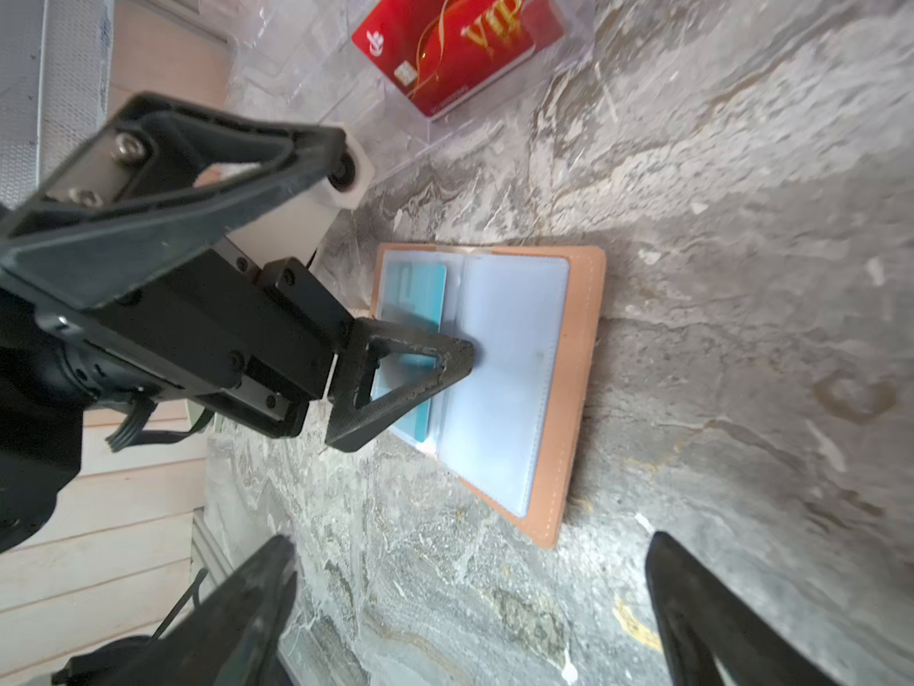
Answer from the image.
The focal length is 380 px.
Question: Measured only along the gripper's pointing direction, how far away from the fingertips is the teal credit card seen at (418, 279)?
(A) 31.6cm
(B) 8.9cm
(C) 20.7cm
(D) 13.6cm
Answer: D

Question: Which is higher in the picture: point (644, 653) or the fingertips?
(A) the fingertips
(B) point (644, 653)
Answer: A

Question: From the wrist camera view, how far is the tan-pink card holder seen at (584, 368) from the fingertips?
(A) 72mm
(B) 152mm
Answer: A

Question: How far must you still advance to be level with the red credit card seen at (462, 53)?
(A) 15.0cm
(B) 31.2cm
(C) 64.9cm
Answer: A

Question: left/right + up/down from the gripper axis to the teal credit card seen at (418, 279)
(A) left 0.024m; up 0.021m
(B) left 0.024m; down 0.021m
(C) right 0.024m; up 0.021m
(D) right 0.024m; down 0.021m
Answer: A

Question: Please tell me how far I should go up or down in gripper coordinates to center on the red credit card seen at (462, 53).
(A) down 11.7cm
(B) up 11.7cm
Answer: B

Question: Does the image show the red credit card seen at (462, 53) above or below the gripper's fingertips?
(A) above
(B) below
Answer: A

